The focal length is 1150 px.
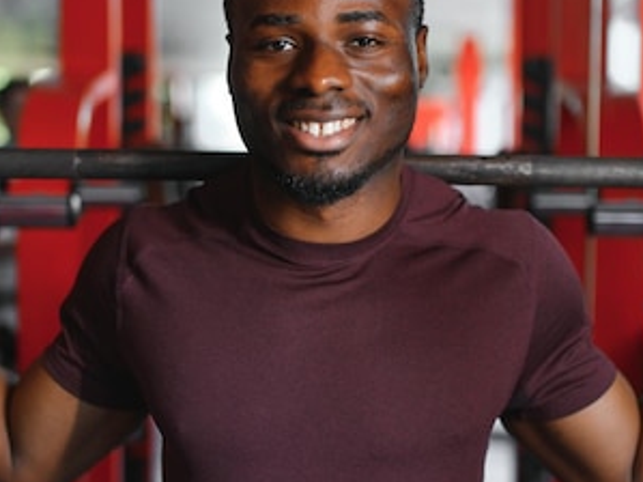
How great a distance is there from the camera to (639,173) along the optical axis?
1261 millimetres

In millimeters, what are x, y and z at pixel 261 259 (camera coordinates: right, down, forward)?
(-65, 20, 1249)

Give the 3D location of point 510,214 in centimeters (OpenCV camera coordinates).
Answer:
(22, -3, 131)

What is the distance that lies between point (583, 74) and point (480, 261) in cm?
150

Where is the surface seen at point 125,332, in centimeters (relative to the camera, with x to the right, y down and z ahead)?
(-21, 10, 125)

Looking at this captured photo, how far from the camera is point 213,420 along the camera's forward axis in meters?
1.19

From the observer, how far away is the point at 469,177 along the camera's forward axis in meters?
1.31

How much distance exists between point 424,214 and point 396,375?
0.66 feet

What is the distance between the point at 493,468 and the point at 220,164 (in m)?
3.87

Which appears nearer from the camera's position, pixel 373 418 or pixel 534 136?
pixel 373 418

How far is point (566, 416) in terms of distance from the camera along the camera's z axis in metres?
1.31

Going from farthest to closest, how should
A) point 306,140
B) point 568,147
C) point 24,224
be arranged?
point 568,147, point 24,224, point 306,140

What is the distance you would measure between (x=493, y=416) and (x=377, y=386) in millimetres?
139

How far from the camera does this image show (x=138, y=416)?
1.38 meters

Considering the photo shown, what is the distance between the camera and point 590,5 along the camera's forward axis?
2.67m

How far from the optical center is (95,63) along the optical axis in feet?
8.67

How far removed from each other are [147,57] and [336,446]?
236 centimetres

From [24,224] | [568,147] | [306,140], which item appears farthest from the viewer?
[568,147]

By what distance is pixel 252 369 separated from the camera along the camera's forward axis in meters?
1.20

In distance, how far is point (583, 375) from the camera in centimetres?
131

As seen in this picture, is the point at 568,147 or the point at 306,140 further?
the point at 568,147

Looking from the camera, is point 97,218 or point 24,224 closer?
point 24,224

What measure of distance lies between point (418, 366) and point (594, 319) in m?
1.07
